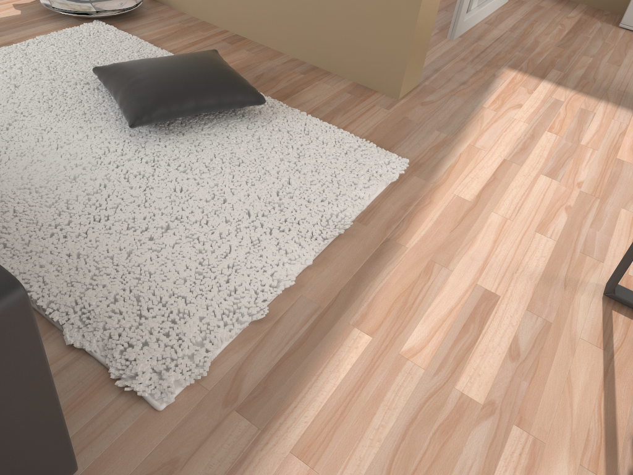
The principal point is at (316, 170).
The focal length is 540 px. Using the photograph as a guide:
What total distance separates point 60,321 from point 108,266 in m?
0.21

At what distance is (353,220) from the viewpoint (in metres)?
1.99

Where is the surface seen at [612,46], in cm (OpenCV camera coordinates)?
(211, -88, 386)

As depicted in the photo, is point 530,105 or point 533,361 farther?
point 530,105

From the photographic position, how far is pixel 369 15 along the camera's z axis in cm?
270

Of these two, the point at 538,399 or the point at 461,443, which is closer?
the point at 461,443

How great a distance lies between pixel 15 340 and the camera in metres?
0.83

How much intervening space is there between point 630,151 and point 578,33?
1.66 m

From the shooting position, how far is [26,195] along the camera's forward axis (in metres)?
1.86

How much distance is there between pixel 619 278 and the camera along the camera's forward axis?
1785 millimetres

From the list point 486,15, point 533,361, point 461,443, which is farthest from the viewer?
point 486,15

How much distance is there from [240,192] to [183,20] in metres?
1.73

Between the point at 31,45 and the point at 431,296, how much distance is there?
230 centimetres

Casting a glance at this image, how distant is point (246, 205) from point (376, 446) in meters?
0.92

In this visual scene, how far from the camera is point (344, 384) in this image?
4.80 feet

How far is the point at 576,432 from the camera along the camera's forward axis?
1432 millimetres

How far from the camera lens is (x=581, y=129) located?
279 centimetres

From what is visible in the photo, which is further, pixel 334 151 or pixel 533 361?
pixel 334 151

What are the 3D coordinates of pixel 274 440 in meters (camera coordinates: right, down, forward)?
(-0.10, 0.65, 1.32)

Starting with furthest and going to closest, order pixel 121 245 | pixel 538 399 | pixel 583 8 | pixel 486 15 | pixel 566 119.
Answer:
pixel 583 8 → pixel 486 15 → pixel 566 119 → pixel 121 245 → pixel 538 399

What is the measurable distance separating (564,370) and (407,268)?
1.80ft

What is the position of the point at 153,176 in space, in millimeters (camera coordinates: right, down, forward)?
(-612, 24, 2043)

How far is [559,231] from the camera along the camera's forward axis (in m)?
2.10
